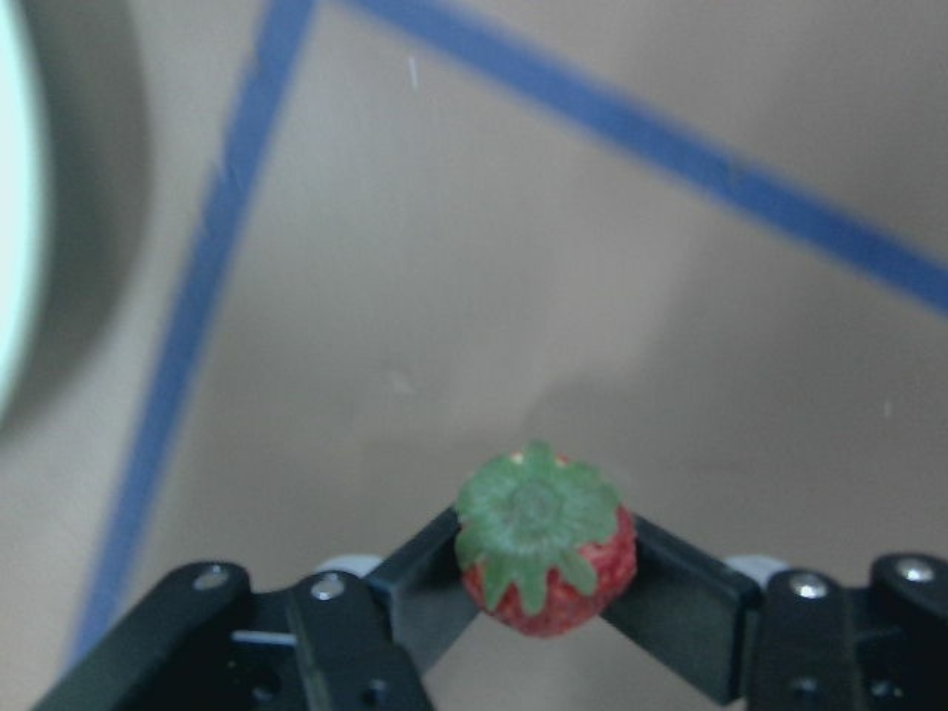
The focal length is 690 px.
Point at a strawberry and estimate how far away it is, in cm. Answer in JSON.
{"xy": [544, 547], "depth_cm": 11.8}
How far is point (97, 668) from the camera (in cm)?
8.8
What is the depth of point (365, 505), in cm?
16.7
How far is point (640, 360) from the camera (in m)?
0.155
